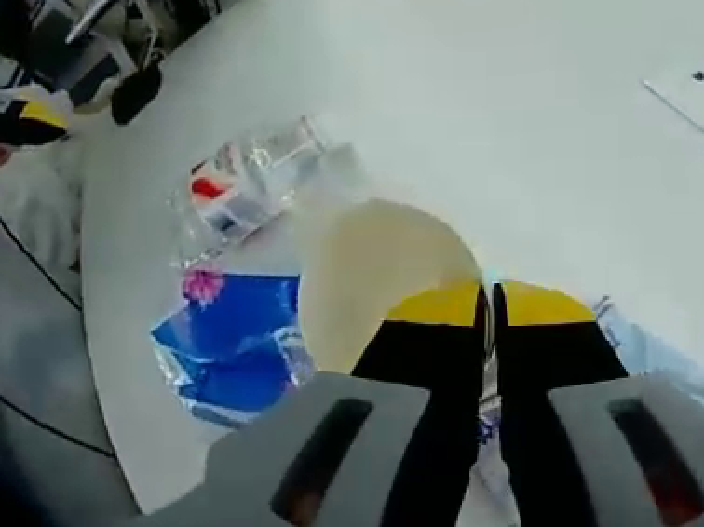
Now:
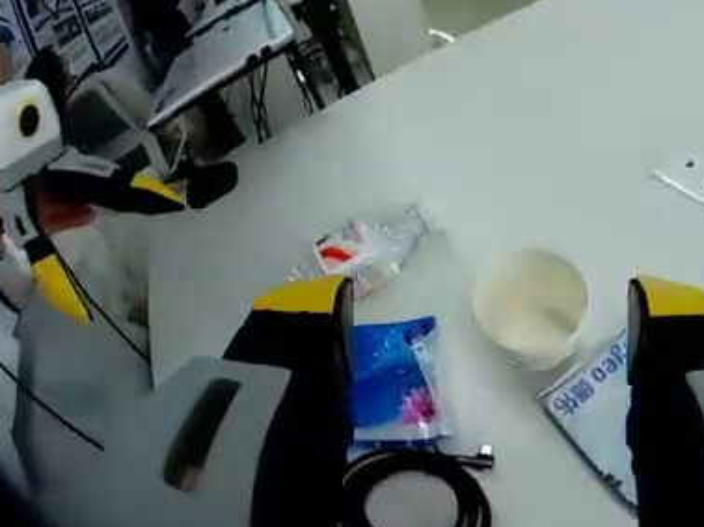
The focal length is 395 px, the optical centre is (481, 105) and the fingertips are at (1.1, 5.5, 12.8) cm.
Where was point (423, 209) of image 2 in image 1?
[315, 123]
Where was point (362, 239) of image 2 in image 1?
[235, 169]
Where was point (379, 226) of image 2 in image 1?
[258, 149]
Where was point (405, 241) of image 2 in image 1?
[287, 168]
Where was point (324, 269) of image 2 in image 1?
[196, 208]
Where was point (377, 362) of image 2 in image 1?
[254, 325]
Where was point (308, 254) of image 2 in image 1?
[185, 186]
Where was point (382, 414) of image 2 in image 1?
[250, 386]
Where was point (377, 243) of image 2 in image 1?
[252, 173]
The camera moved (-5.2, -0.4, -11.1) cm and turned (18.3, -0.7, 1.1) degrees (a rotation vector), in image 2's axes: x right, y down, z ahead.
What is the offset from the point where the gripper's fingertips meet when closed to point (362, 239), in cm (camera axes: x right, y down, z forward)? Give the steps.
Same point in image 1: (235, 169)
Lens distortion: too large to triangulate
Depth: about 29.8 cm
Right of the camera: about -9.7 cm
Down from the camera: about 11.0 cm
Offset = (right, down, depth) - fingertips = (-9.7, 11.0, 29.8) - (1.1, 5.5, 12.8) = (-10.8, 5.5, 17.0) cm
Is that point where the fingertips would close? no
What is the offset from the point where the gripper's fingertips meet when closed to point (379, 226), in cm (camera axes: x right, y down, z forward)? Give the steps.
Same point in image 1: (258, 149)
Lens distortion: too large to triangulate
Depth: about 31.5 cm
Right of the camera: about -8.7 cm
Down from the camera: about 10.3 cm
Offset = (right, down, depth) - fingertips = (-8.7, 10.3, 31.5) - (1.1, 5.5, 12.8) = (-9.8, 4.8, 18.7) cm
Is that point where the fingertips would close? no
